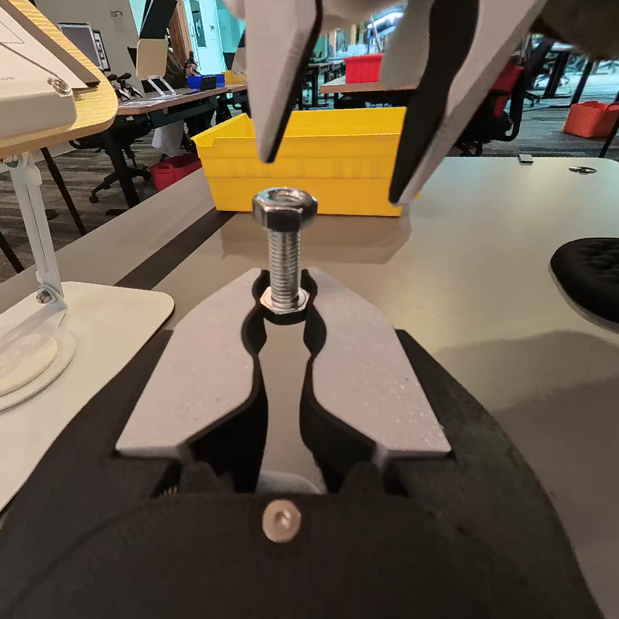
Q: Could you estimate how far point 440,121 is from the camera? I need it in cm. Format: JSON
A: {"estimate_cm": 7.8}
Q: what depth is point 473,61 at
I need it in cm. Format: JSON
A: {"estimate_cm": 7.5}
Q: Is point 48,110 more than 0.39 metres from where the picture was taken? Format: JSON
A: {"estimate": false}
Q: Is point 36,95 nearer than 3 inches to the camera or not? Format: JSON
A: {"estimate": false}
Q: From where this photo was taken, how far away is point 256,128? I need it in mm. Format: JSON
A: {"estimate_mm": 74}
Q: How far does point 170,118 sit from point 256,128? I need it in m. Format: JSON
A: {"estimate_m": 2.575}
